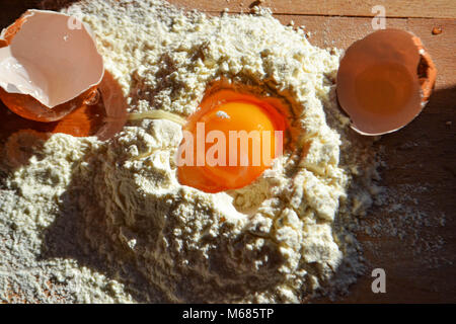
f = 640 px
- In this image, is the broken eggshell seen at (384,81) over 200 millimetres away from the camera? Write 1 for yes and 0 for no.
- 1
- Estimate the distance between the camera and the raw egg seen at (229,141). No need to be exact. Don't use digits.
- Two hundred fifty-eight millimetres
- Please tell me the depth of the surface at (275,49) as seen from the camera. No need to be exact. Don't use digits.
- Two hundred sixty-eight millimetres
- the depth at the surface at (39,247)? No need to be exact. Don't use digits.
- Two hundred seventy millimetres
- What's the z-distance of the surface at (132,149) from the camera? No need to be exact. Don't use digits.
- Two hundred sixty-one millimetres
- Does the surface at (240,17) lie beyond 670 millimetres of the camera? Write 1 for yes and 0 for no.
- 0
